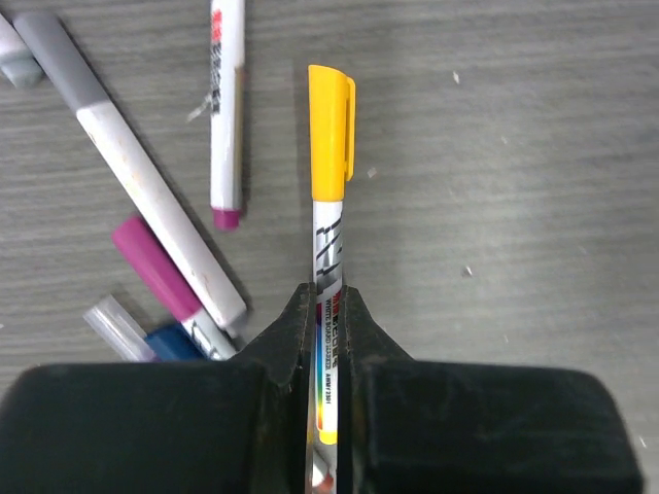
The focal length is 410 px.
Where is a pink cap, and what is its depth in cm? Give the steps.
Pixel: (134, 239)
Endpoints: (122, 224), (190, 315)
Apparent size = sqrt((190 - 122)**2 + (315 - 224)**2) = 114 px
Real size ~ 4.0 cm
Distance from the camera = focal length * real size / apparent size = 410 * 4.0 / 114 = 14.4 cm
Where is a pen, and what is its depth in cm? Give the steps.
Pixel: (42, 31)
Endpoints: (118, 178), (149, 157)
Apparent size = sqrt((149 - 118)**2 + (178 - 157)**2) = 37 px
Real size ~ 1.2 cm
Distance from the camera = focal length * real size / apparent size = 410 * 1.2 / 37 = 13.3 cm
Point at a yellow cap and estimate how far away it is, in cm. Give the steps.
Pixel: (333, 100)
Endpoints: (332, 68), (332, 201)
Apparent size = 201 - 68 = 133 px
Real size ~ 4.1 cm
Distance from the camera = focal length * real size / apparent size = 410 * 4.1 / 133 = 12.6 cm
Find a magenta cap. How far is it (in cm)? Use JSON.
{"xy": [224, 218], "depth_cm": 14.1}
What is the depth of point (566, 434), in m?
0.03
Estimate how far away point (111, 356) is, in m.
0.17
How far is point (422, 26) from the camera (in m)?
0.13
